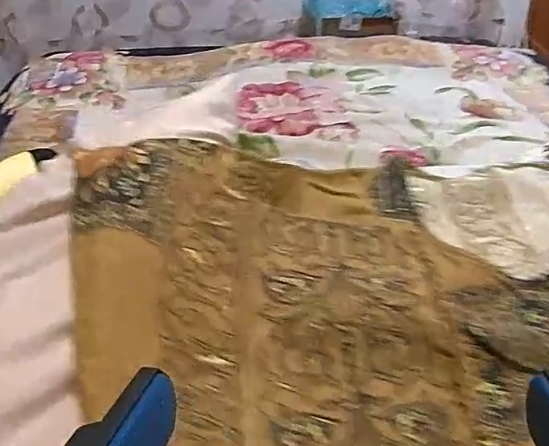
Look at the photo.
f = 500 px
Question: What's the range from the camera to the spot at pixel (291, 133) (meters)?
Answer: 0.912 m

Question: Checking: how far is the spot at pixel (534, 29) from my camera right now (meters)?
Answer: 1.864 m

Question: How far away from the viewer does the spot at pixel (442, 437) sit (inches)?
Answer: 6.6 in

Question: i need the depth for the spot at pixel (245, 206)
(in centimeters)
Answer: 23.8 cm

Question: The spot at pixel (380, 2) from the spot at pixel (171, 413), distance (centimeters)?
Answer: 190.7 cm

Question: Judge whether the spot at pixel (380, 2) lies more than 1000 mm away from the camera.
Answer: yes

